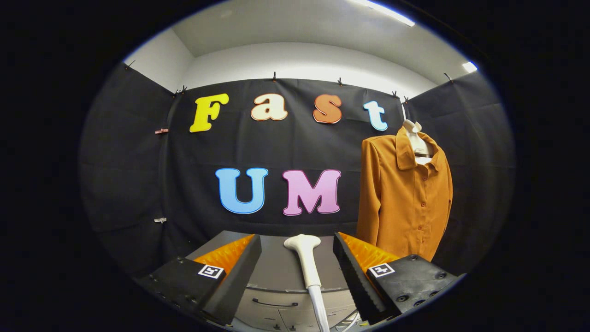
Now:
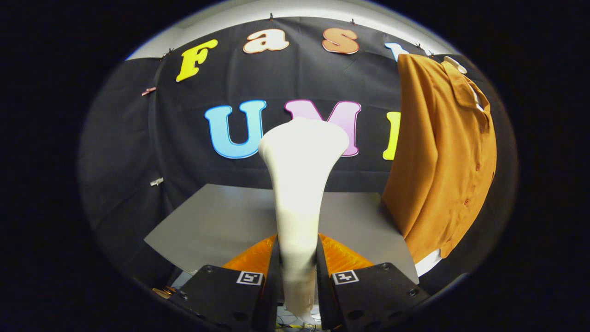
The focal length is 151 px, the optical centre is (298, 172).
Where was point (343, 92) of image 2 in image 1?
[327, 161]
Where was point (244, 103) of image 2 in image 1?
[250, 169]
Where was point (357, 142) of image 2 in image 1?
[338, 201]
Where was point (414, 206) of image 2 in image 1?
[374, 238]
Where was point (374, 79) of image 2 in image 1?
[353, 146]
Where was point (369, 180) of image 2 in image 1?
[352, 230]
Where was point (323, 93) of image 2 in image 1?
[312, 164]
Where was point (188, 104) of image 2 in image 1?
[200, 158]
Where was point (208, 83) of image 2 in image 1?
[220, 142]
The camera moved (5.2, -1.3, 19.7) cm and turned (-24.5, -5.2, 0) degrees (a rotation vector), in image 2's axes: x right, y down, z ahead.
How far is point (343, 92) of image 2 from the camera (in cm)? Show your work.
Same point in image 1: (327, 161)
Lens distortion: too large to triangulate
Depth ~ 62.1 cm
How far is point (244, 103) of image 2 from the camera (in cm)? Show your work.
Same point in image 1: (250, 169)
Lens distortion: too large to triangulate
Depth ~ 64.6 cm
